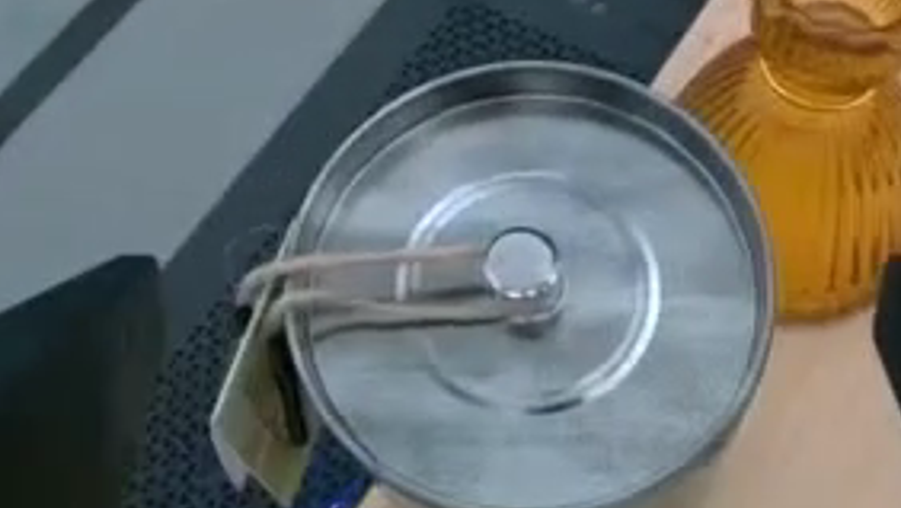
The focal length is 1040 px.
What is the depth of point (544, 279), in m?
0.16
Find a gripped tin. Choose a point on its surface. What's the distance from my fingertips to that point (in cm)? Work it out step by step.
Where the fingertips would meet: pixel (532, 312), depth: about 11.0 cm
Gripped tin: pixel (538, 426), depth: about 15.3 cm
Ahead = object depth - fingertip depth = 15.3 - 11.0 = 4.3 cm
Right of the fingertips: about 0.5 cm
Down from the fingertips: about 2.5 cm
Distance = sqrt(ahead^2 + right^2 + down^2) = sqrt(4.3^2 + 0.5^2 + 2.5^2) = 5.0 cm
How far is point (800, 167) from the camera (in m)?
0.21
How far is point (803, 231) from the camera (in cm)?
22.1
